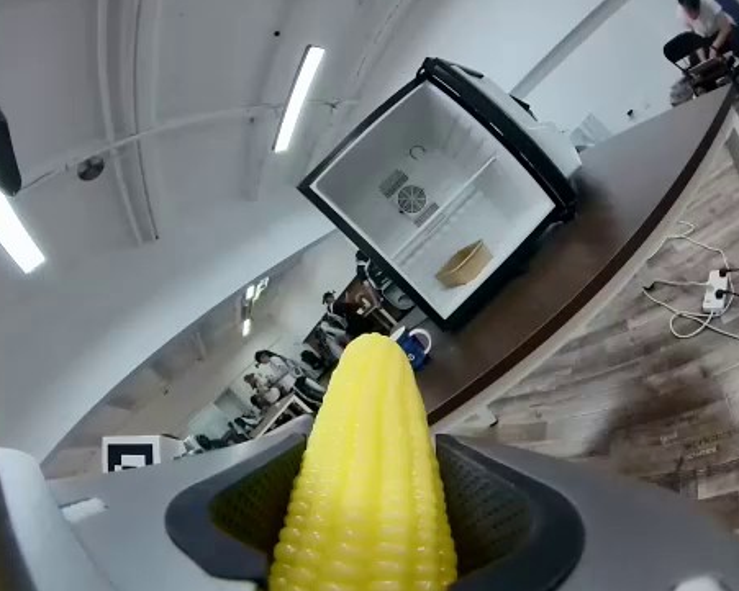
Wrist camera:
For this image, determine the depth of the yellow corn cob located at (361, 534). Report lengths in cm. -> 5.9cm
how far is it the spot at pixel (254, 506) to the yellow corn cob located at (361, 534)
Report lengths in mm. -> 37mm
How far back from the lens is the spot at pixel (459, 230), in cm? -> 73.2cm
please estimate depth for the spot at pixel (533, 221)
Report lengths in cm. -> 51.8cm
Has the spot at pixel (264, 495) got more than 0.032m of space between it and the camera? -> yep
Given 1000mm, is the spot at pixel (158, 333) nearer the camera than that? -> nope
